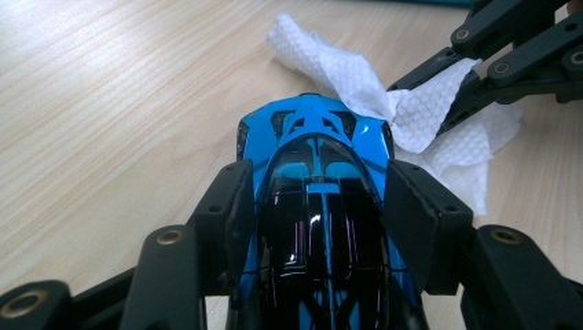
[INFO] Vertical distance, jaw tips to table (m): 0.026
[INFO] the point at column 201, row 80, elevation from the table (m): 0.000
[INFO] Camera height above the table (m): 0.128
